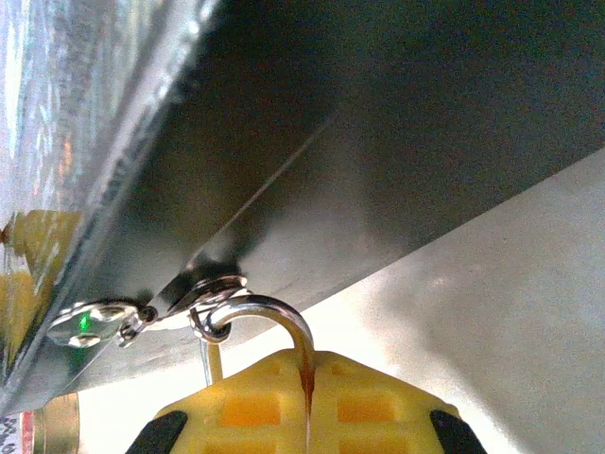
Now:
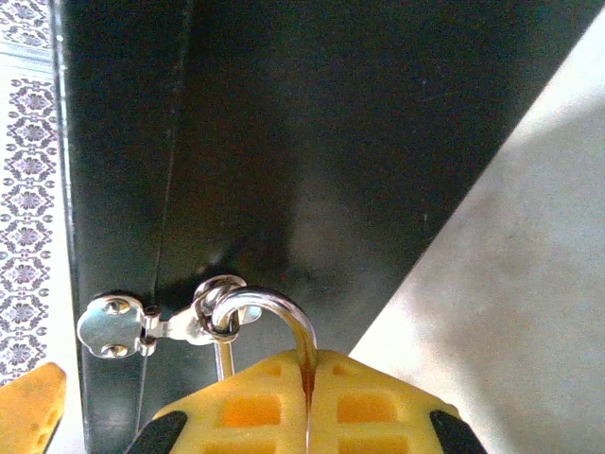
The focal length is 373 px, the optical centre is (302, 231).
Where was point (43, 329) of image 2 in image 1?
out of view
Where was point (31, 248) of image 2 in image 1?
out of view
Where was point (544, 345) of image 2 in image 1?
[589, 262]
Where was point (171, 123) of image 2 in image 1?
moved
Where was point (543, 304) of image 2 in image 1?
[596, 221]
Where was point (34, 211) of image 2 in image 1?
out of view
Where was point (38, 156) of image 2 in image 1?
out of view
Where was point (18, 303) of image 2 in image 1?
out of view
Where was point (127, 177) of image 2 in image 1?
moved
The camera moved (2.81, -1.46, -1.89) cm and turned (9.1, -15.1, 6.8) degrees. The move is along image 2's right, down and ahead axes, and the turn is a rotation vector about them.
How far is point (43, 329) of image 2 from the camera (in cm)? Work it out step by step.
In image 1: out of view, so can't triangulate
Depth ~ 56.7 cm
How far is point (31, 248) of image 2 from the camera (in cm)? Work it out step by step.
In image 1: out of view, so can't triangulate
Depth ~ 58.5 cm
